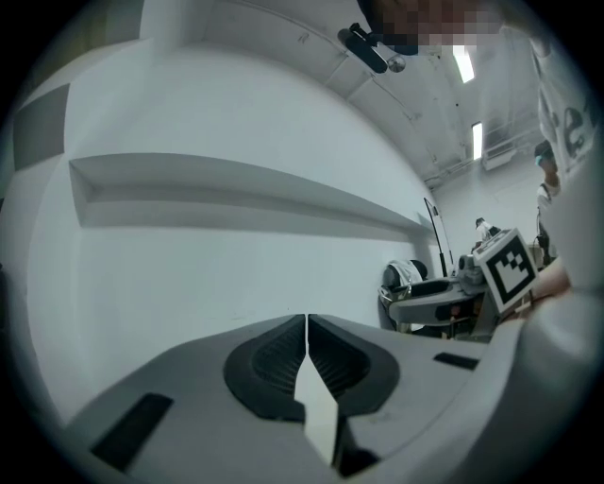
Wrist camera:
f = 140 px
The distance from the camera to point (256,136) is 40.9 cm.
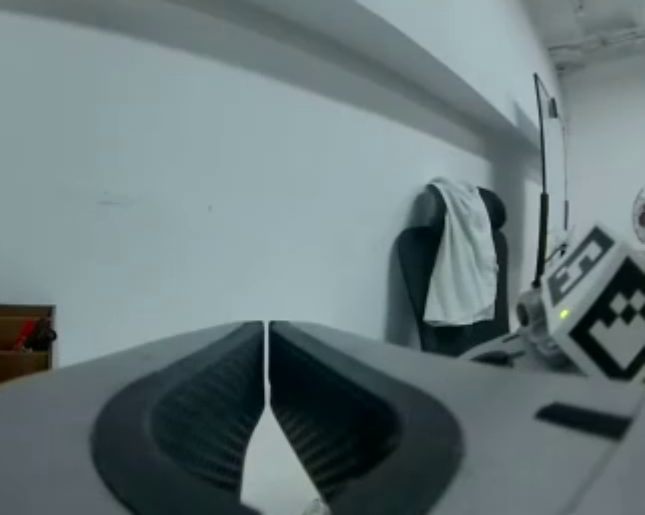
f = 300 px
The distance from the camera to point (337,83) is 68.1 cm.
